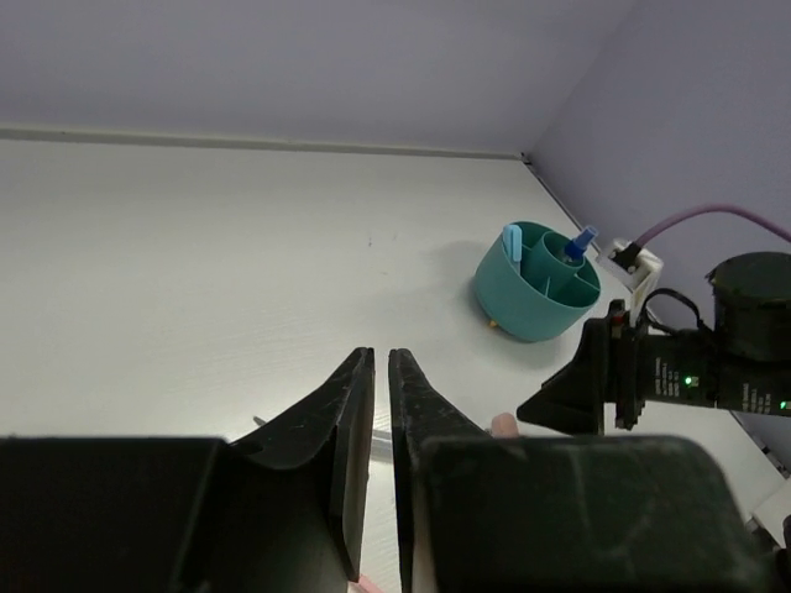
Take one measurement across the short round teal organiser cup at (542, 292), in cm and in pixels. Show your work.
Physical size ≈ 13.5 cm
Edges: (496, 241), (570, 324)
Size in pixels = √((570 − 496)² + (324 − 241)²) = 111 px
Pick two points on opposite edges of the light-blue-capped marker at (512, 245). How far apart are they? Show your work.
Physical size ≈ 5.0 cm
Edges: (511, 224), (513, 264)
Size in pixels = √((513 − 511)² + (264 − 224)²) = 40 px
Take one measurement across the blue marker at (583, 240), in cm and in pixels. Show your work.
Physical size ≈ 5.2 cm
Edges: (563, 261), (594, 229)
Size in pixels = √((594 − 563)² + (261 − 229)²) = 45 px
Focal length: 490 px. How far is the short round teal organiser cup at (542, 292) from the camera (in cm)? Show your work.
Distance from the camera = focal length × physical size / size in pixels = 490 × 13.5 / 111 = 59.6 cm
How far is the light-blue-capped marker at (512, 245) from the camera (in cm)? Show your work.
Distance from the camera = focal length × physical size / size in pixels = 490 × 5.0 / 40 = 61.2 cm
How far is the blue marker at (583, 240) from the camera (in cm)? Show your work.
Distance from the camera = focal length × physical size / size in pixels = 490 × 5.2 / 45 = 56.6 cm
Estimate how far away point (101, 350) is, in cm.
41.7
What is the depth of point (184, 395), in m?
0.42
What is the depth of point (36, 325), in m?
0.41
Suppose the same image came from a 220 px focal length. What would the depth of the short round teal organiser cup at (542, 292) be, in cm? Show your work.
Distance from the camera = focal length × physical size / size in pixels = 220 × 13.5 / 111 = 26.8 cm
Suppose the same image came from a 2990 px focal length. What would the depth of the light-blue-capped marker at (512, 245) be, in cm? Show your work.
Distance from the camera = focal length × physical size / size in pixels = 2990 × 5.0 / 40 = 373.8 cm
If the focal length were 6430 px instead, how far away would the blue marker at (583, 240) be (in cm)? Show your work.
Distance from the camera = focal length × physical size / size in pixels = 6430 × 5.2 / 45 = 743.0 cm
